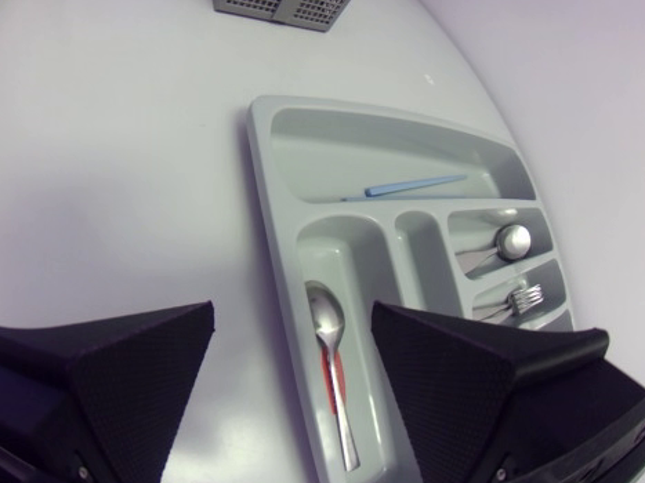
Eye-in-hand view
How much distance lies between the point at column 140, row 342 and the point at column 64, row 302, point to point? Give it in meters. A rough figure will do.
0.11 meters.

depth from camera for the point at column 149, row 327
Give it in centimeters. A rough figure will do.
6 centimeters.

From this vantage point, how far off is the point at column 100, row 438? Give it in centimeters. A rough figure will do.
4 centimeters.

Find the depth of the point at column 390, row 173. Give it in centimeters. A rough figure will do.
27 centimeters.

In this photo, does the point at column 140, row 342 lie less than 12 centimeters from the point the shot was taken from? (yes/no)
Yes.

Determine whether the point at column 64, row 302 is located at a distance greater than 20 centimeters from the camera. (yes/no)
No.

